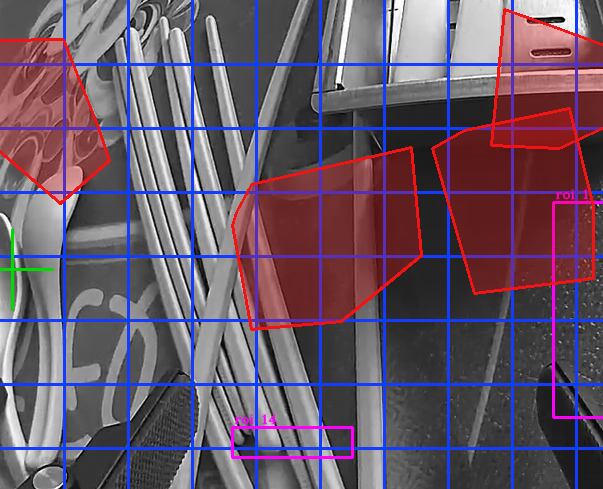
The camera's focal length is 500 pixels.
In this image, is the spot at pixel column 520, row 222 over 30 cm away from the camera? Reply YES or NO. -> NO
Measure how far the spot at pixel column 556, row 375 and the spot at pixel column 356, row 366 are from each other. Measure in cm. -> The segment joining the spot at pixel column 556, row 375 and the spot at pixel column 356, row 366 has a length of 6.2 cm.
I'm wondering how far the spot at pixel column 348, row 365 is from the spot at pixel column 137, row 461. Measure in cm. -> Straight-line distance, the spot at pixel column 137, row 461 to the spot at pixel column 348, row 365: 7.6 cm.
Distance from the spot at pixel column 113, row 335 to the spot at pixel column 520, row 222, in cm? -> In the real scene, the spot at pixel column 520, row 222 and the spot at pixel column 113, row 335 are separated by 15.8 cm, point to point.
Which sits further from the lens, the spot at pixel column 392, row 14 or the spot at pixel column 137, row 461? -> In this photo, of the spot at pixel column 137, row 461 and the spot at pixel column 392, row 14, the more distant one is the spot at pixel column 392, row 14.
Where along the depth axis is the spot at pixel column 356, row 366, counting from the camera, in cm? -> The distance between the lens and the spot at pixel column 356, row 366 is 14.3 cm.
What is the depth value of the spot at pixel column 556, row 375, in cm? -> The spot at pixel column 556, row 375 lies at roughly 9.6 cm from the camera.
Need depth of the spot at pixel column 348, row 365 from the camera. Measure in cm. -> The scene depth at the spot at pixel column 348, row 365 is 14.5 cm.
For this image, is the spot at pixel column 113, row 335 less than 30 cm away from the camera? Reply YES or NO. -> YES
